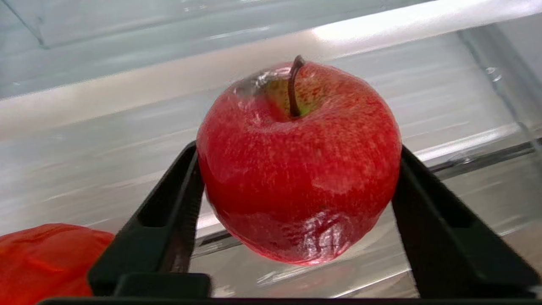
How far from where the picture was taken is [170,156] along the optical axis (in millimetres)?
245

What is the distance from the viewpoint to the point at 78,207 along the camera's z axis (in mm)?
222

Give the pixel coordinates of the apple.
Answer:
[298,162]

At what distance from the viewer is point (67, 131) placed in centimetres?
22.5

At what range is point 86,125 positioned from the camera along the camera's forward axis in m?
0.227

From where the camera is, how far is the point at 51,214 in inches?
8.56
